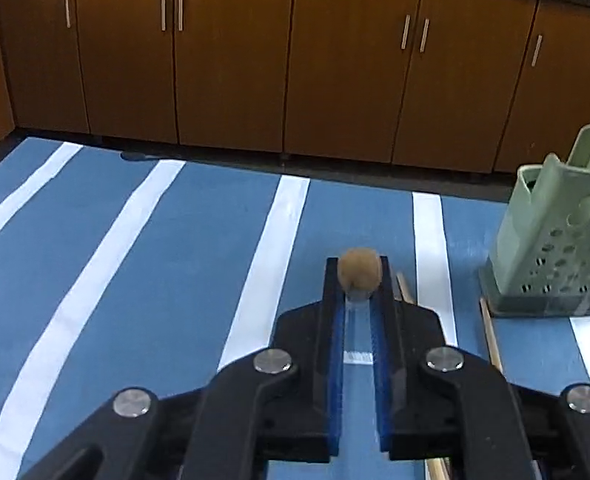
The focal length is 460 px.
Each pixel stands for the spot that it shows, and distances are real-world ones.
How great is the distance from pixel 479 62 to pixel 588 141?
1169 millimetres

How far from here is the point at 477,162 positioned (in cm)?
153.7

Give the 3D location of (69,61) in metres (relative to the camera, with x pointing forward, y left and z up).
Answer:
(1.415, 0.838, 0.597)

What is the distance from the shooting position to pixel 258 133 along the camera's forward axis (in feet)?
5.056

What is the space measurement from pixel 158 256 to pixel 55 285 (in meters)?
0.092

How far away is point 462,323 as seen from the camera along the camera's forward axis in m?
0.329

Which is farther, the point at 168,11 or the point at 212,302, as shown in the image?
the point at 168,11

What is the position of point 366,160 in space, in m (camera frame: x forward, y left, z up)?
(1.575, -0.250, 0.280)

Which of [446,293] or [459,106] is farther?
[459,106]

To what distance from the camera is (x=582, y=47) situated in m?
1.187

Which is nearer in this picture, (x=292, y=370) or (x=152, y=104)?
(x=292, y=370)

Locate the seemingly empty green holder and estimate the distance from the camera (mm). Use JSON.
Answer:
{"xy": [585, 241], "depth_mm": 274}

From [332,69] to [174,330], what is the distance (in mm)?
1219

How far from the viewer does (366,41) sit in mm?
1283

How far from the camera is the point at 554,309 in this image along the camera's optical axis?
12.79 inches

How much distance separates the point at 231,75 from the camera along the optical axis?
140.1 centimetres

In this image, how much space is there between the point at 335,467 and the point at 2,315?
261mm

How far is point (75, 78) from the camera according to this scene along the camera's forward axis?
57.53 inches
